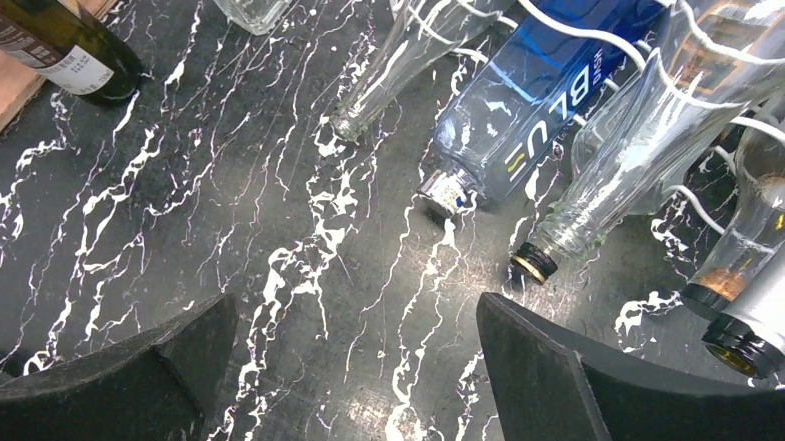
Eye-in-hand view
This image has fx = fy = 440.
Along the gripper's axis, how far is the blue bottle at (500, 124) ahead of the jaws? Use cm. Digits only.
17.5
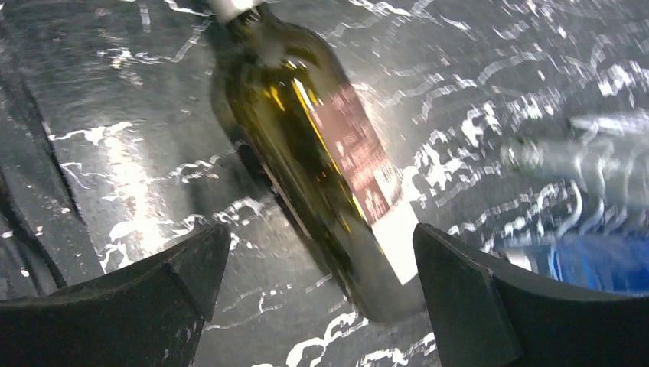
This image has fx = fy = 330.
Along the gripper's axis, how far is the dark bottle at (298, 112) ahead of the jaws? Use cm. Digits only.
6.5
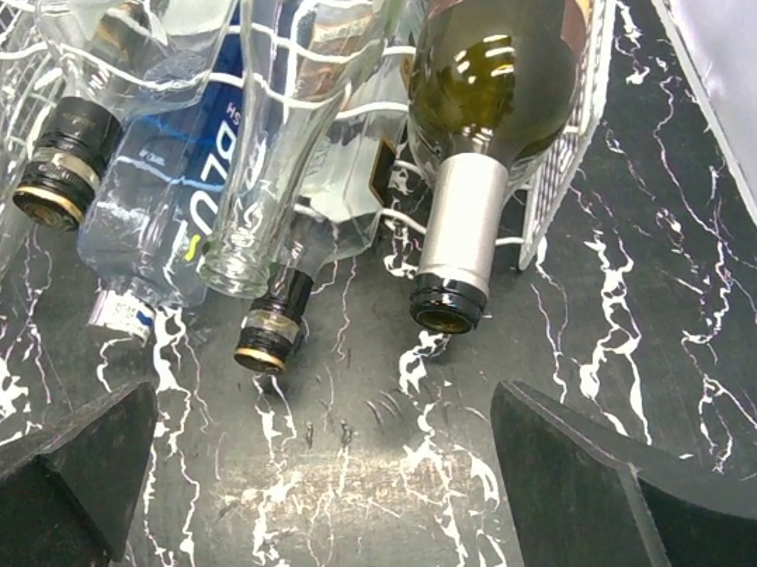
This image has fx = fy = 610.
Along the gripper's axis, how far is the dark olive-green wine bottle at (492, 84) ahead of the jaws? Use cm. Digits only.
15.1
